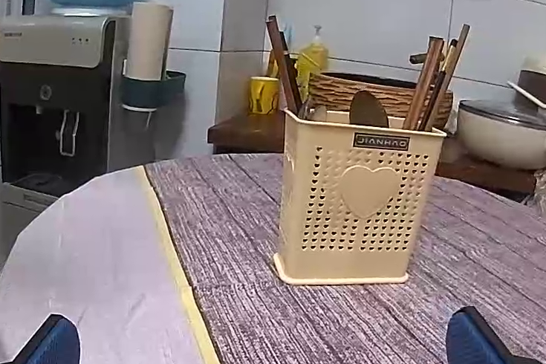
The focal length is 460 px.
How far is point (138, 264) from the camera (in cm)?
42.2
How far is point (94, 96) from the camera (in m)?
0.90
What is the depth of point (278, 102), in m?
1.35
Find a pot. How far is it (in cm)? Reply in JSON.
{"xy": [497, 132], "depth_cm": 92.3}
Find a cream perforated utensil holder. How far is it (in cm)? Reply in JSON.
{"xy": [356, 183], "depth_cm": 39.1}
